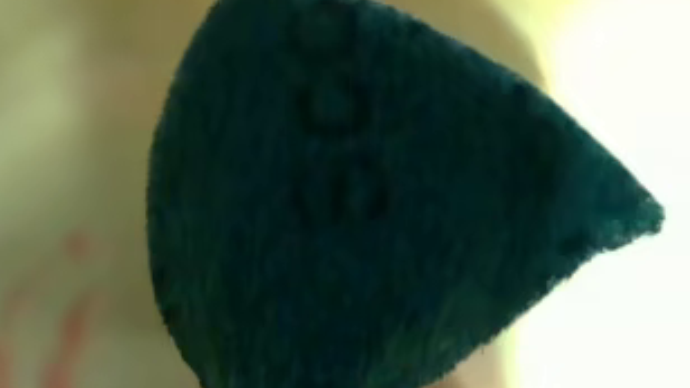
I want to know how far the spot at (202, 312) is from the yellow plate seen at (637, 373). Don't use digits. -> Ninety-five millimetres
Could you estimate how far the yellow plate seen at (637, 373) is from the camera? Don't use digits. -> One hundred forty-one millimetres
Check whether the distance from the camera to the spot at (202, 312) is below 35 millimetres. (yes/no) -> No
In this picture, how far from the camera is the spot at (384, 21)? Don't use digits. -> Eighty-four millimetres
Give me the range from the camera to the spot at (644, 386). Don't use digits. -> One hundred forty-one millimetres
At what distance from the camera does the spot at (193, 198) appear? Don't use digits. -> Eighty-one millimetres
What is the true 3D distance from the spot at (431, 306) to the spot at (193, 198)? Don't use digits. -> Thirty millimetres
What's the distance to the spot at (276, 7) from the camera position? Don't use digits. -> Eighty-one millimetres
